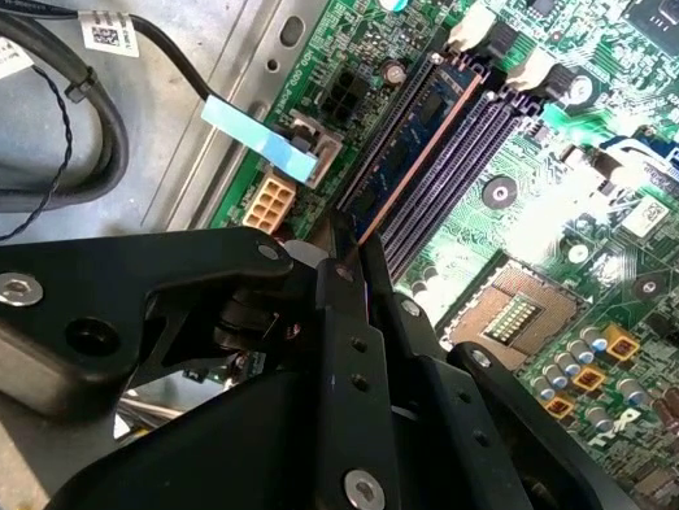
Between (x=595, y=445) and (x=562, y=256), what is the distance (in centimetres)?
10.8

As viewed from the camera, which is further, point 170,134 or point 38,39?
point 170,134

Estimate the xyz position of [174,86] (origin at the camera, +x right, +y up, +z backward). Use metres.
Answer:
(-0.055, 0.056, -0.169)

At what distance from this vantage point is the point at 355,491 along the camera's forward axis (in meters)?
0.062

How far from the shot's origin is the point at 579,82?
0.524 feet

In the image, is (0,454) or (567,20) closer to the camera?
(0,454)

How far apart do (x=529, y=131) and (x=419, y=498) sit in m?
0.130

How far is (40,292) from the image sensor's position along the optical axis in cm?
6.9

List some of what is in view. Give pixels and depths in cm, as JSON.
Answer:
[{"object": "white latches", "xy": [475, 33], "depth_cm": 13.6}, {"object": "ram", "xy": [423, 148], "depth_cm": 14.6}]

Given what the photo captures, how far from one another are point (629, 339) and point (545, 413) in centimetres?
11.5

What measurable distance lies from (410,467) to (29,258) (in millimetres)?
65

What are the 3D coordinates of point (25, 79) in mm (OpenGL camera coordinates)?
(-102, 57, -163)

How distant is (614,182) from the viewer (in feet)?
0.550

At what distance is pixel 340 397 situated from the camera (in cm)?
7.6

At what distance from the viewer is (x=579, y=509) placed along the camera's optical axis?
8.6cm

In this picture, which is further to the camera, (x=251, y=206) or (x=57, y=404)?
(x=251, y=206)

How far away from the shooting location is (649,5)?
5.96 inches

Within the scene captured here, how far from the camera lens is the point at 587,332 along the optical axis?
20.6cm
